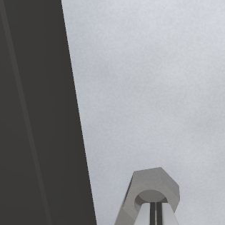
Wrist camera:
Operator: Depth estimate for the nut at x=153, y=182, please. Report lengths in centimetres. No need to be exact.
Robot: 10 centimetres
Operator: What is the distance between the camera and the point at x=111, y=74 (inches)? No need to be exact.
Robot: 4 inches
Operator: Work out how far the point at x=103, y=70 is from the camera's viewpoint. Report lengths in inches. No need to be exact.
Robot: 4 inches
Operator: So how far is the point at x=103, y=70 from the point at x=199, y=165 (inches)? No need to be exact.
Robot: 2 inches
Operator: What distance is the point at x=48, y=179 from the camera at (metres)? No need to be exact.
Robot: 0.08 metres
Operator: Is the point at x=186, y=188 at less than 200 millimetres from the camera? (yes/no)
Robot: yes
